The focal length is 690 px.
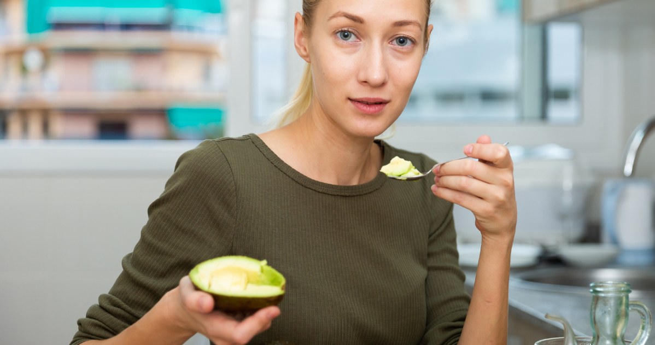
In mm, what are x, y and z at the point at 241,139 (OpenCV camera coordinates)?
(-160, -61, 1286)

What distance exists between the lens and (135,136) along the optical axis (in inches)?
270

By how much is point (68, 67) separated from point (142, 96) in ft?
1.90

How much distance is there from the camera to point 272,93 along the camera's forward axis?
2551 mm

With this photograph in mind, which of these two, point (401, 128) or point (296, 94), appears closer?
point (296, 94)

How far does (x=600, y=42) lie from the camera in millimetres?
2646

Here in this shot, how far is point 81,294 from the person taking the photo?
2340 mm

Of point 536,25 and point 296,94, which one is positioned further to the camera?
point 536,25

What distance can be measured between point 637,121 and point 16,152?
2249 millimetres

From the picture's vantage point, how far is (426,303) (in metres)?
1.36

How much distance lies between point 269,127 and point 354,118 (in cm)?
42

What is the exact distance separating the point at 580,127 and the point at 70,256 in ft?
6.29

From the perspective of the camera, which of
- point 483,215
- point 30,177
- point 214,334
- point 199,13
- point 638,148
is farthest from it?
point 199,13

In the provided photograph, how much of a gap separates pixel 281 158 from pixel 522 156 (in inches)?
51.9

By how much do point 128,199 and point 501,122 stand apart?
139 cm

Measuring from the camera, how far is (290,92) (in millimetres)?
2424

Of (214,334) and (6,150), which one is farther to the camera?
(6,150)

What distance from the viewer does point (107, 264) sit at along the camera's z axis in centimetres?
235

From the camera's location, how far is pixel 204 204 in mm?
1146

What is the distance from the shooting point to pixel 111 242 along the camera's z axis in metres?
2.35

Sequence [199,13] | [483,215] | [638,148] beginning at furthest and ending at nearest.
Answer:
1. [199,13]
2. [638,148]
3. [483,215]

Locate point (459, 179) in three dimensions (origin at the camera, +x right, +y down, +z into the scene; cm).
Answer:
(19, 1, 101)

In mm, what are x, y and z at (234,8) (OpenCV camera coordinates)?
(-331, -585, 2471)
